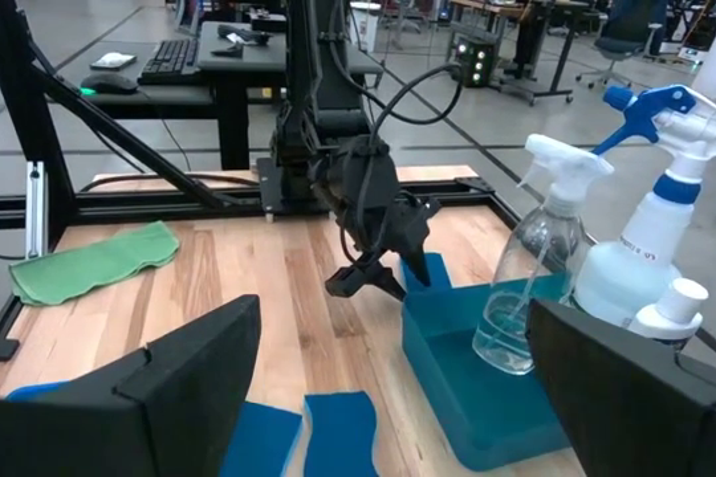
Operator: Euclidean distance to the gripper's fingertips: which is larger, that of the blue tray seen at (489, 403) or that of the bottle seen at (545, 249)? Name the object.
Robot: The blue tray.
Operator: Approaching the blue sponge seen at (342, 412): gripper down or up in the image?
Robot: Down.
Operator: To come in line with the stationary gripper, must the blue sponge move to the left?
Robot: No.
